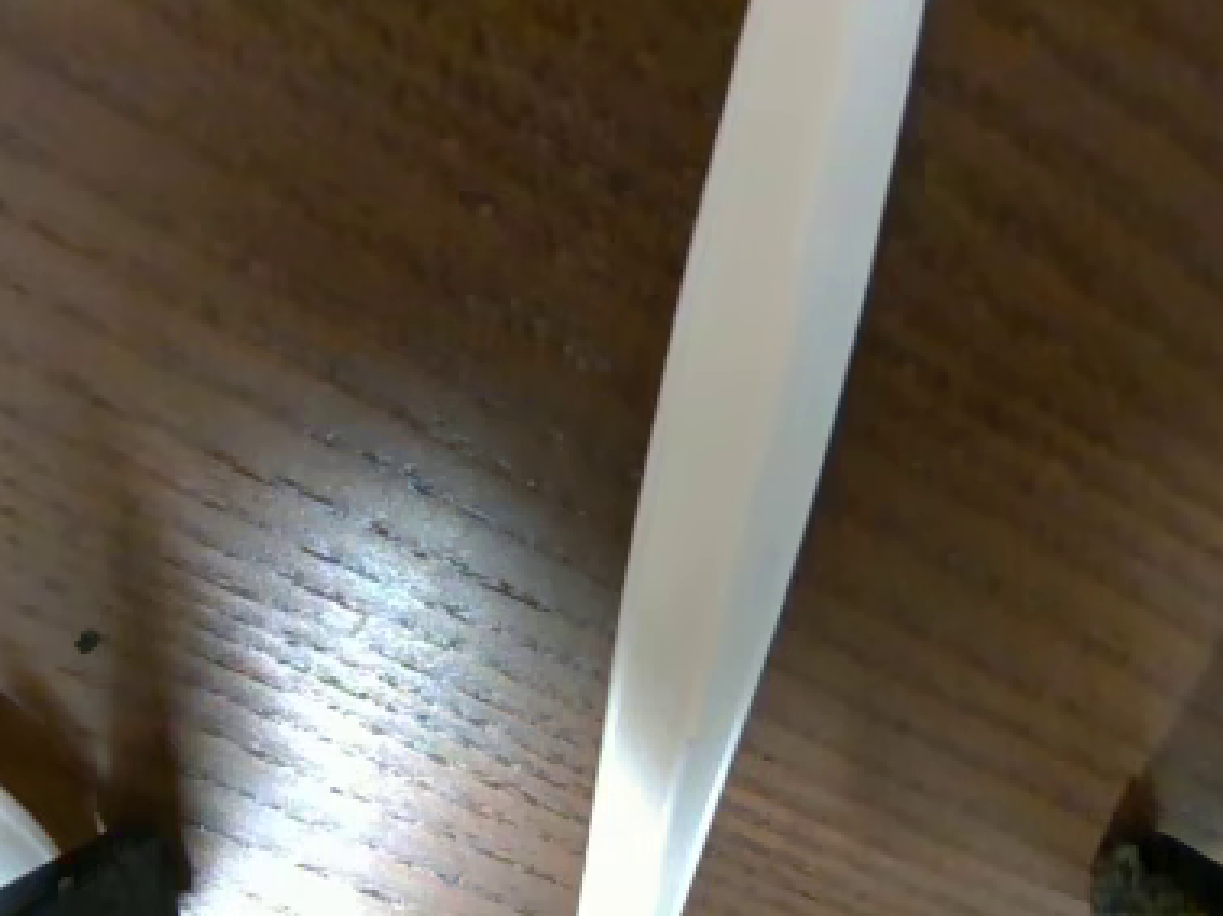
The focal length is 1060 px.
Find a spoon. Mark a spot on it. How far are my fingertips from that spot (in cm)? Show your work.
Where the fingertips would meet: pixel (612, 889), depth ≈ 9.5 cm
Spoon: pixel (820, 82), depth ≈ 6.0 cm
Ahead = object depth − fingertip depth = 6.0 − 9.5 = -3.5 cm
Right of the fingertips ≈ 1.2 cm
Down from the fingertips ≈ -5.8 cm
Distance = √(ahead² + right² + down²) = √((-3.5)² + 1.2² + (-5.8)²) = 6.9 cm
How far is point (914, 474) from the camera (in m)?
0.07
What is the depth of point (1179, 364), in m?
0.07
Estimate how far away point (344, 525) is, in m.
0.07
